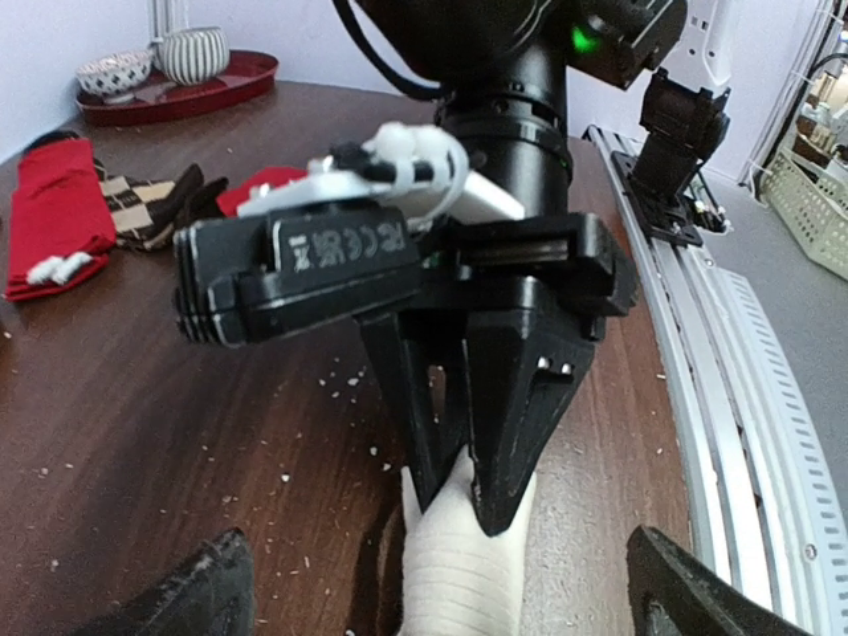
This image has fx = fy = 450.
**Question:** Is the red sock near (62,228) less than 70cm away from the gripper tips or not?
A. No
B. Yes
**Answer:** B

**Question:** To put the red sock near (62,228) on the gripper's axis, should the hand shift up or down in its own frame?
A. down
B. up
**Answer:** B

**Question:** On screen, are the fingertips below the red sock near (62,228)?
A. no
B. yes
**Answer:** B

